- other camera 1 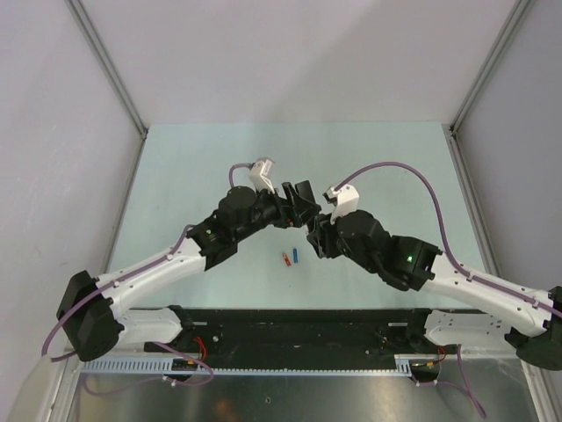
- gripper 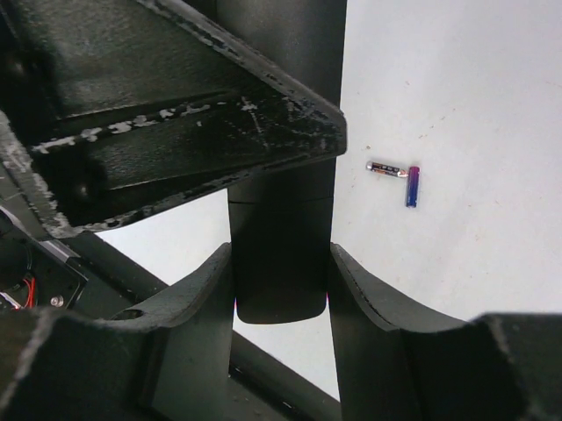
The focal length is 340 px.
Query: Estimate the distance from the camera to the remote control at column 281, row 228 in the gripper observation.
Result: 0.125 m
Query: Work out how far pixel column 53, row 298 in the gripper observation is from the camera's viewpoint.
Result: 0.416 m
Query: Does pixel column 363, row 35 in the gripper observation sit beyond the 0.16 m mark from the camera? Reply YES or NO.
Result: YES
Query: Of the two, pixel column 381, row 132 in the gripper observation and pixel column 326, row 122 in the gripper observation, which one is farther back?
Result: Pixel column 381, row 132 in the gripper observation
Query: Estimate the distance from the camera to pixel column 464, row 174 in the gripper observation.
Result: 0.353 m
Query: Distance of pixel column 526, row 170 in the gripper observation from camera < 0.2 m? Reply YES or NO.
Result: NO
